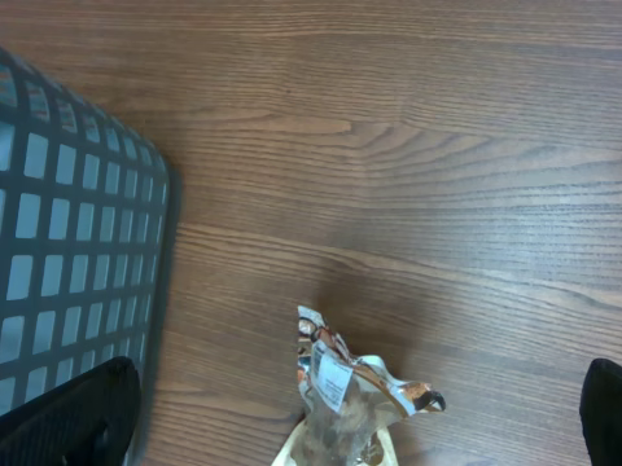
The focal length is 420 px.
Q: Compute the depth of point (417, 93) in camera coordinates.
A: Approximately 38.8cm.
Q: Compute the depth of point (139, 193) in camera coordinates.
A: Approximately 36.2cm.
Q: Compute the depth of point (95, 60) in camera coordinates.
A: Approximately 49.5cm.
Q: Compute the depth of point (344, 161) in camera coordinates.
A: Approximately 40.4cm.
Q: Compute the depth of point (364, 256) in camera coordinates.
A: Approximately 39.2cm.
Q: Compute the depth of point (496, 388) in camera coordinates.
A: Approximately 35.1cm.
